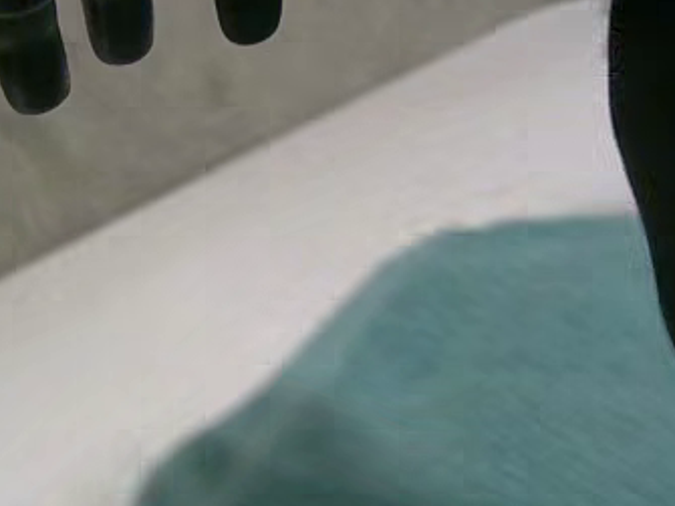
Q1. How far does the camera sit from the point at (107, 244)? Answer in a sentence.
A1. The distance between the lens and the point at (107, 244) is 25.6 in.

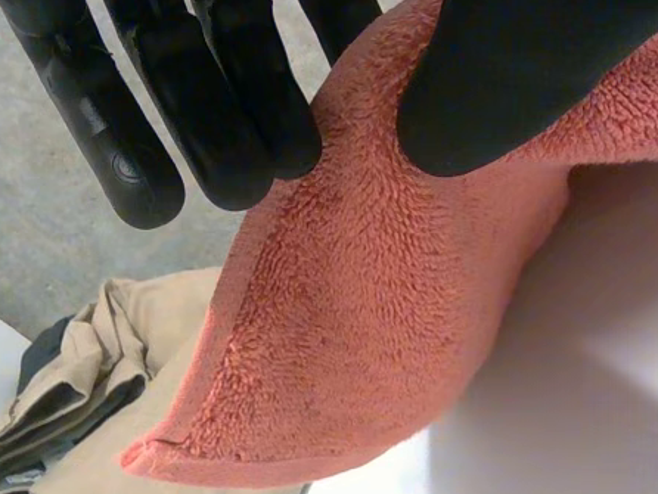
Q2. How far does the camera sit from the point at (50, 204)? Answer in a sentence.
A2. The distance between the lens and the point at (50, 204) is 24.0 in.

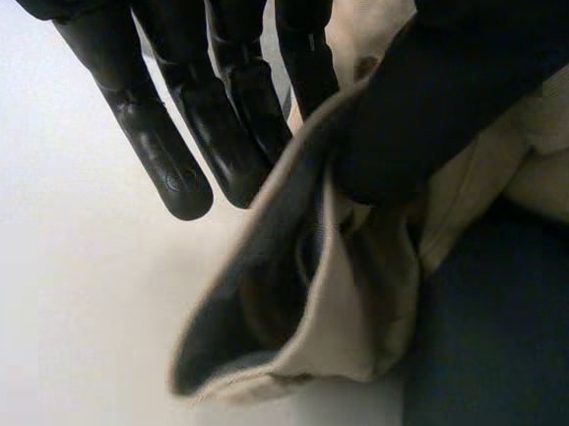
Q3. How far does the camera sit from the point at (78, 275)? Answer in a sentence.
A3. The distance between the lens and the point at (78, 275) is 11.3 in.

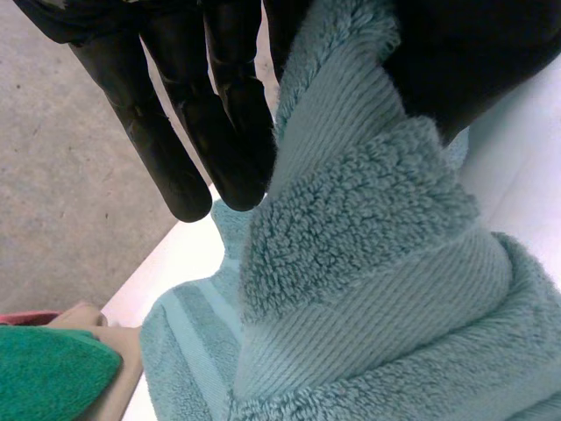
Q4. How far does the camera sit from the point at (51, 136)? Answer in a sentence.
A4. The distance between the lens and the point at (51, 136) is 21.2 in.

